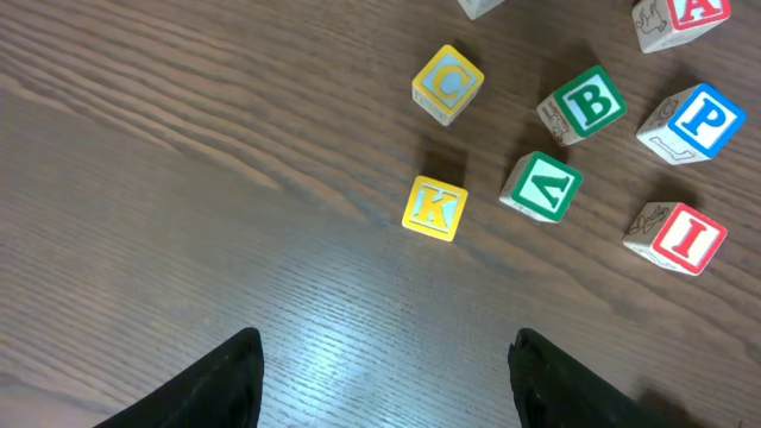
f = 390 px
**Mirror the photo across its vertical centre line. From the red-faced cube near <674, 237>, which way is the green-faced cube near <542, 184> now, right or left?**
right

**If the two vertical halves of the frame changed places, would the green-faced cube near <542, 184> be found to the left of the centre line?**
yes

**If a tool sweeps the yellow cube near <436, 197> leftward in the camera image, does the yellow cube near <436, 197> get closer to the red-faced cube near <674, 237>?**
no

